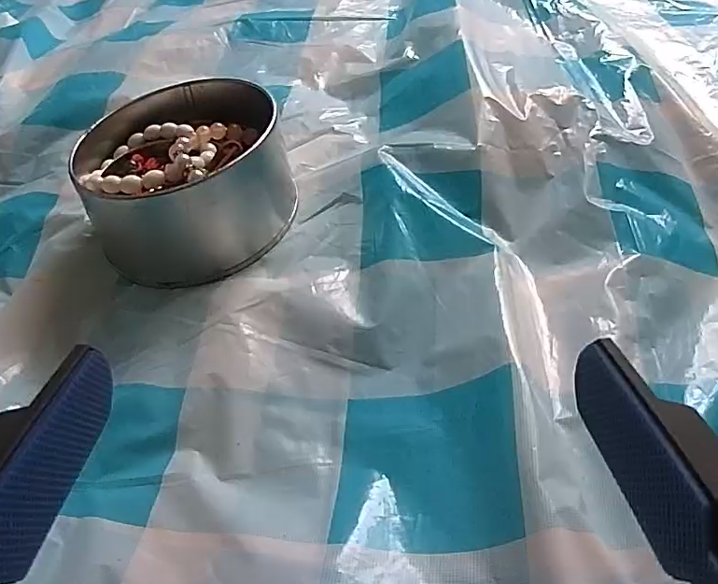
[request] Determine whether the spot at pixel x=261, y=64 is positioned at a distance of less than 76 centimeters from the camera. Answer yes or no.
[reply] yes
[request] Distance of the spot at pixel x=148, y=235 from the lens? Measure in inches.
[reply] around 8.7 inches
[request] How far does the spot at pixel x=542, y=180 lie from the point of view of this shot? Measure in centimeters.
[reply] around 24.3 centimeters
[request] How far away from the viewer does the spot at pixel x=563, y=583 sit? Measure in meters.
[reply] around 0.129 meters
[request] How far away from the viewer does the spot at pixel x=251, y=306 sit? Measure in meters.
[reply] around 0.219 meters
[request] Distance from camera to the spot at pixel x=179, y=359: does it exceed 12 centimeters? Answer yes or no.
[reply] yes
